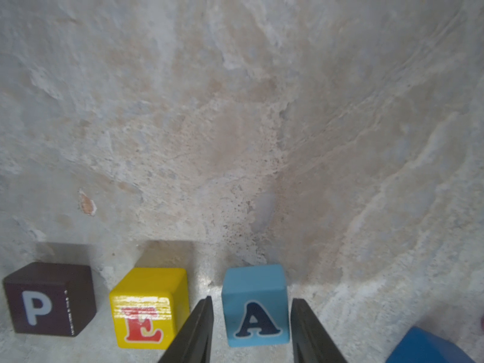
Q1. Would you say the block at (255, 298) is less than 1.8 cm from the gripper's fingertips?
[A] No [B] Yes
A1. [B] Yes

